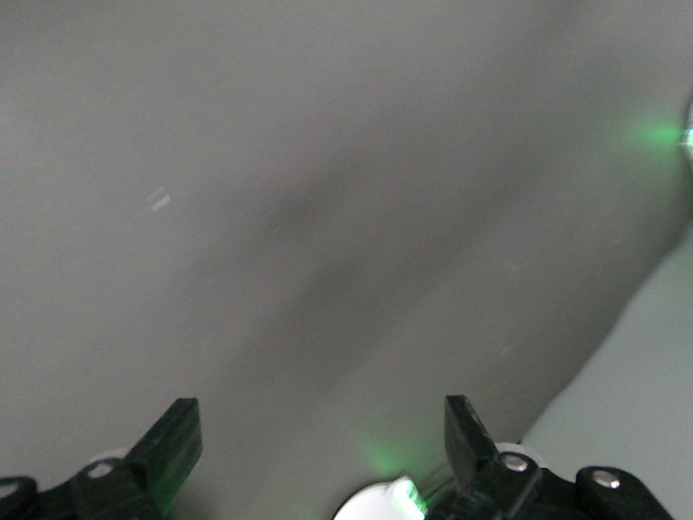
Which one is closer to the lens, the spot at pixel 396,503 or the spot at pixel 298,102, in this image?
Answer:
spot at pixel 298,102
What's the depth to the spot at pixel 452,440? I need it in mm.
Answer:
141
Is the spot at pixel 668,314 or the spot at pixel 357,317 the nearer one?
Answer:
spot at pixel 357,317
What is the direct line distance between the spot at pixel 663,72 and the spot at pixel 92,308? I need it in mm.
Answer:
975
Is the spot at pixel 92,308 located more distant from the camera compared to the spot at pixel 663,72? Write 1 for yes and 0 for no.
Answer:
0
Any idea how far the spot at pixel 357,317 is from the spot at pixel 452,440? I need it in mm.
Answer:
431
